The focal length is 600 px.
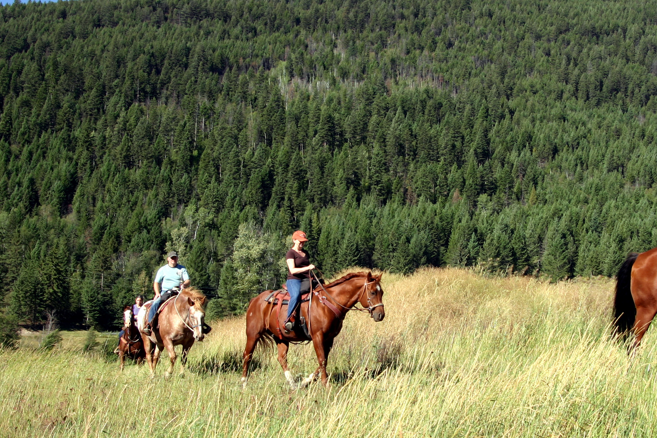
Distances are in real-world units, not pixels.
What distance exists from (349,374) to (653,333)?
5133 millimetres

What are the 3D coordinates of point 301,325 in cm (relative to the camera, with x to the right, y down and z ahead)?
(-41, 169, 944)

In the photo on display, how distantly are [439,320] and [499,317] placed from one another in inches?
101

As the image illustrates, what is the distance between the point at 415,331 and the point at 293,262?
4.14 meters

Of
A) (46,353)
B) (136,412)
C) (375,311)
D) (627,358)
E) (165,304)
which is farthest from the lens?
(46,353)

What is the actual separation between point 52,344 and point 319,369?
1162 centimetres

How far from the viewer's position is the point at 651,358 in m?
6.36

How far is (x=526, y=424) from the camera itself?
3848 millimetres

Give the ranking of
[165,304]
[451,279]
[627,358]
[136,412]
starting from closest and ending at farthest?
[627,358] < [136,412] < [165,304] < [451,279]

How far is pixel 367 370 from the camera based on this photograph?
24.7 feet

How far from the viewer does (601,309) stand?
1099 centimetres

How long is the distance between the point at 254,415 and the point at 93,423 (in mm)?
2115

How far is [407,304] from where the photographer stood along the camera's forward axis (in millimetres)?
15235

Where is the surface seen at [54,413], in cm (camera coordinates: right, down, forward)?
(-289, 208, 664)

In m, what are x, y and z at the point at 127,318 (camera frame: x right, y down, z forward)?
(-4.69, 2.38, 14.70)

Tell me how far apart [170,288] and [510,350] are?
7438mm

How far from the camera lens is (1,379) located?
963 cm

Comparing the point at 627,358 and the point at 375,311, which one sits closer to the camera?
the point at 627,358

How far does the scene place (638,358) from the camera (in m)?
5.70

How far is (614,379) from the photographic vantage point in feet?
15.4

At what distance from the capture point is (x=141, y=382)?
954 cm

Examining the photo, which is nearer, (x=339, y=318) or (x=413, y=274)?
(x=339, y=318)

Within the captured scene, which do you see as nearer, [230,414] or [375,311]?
[230,414]
